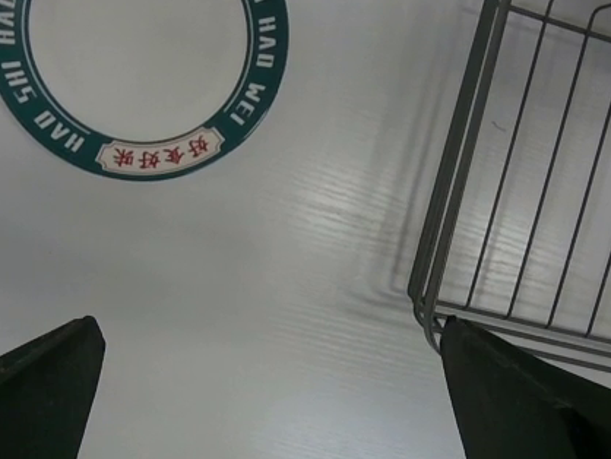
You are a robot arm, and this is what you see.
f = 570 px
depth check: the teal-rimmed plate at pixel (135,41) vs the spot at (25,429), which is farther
teal-rimmed plate at pixel (135,41)

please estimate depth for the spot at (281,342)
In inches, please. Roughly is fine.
15

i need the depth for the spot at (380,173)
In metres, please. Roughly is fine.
0.38

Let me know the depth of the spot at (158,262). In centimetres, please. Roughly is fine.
37

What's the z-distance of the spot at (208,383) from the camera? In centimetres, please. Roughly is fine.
38

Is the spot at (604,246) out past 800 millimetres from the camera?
no

